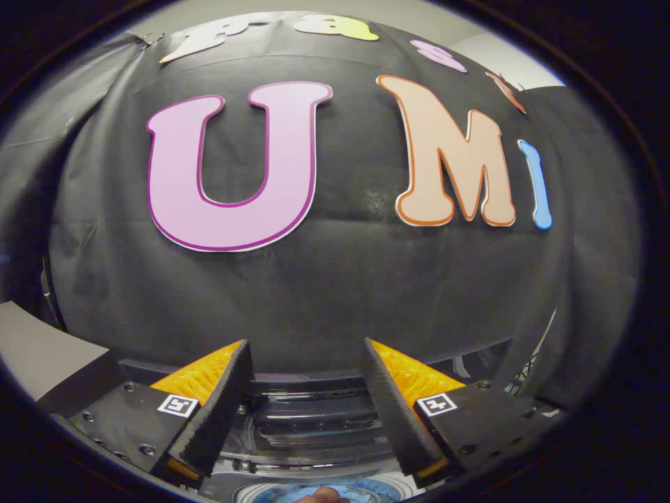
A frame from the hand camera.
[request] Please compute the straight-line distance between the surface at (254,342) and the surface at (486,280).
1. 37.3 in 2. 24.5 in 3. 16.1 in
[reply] 3. 16.1 in
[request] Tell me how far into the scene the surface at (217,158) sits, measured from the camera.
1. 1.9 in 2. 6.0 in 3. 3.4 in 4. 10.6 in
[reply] 4. 10.6 in
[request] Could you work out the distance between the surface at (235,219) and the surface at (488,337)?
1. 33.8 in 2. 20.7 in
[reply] 2. 20.7 in
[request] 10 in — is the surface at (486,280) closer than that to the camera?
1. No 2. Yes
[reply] 1. No
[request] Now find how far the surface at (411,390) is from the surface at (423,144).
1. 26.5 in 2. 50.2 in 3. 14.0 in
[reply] 3. 14.0 in
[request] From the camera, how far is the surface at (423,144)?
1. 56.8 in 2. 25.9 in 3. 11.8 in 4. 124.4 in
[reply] 3. 11.8 in
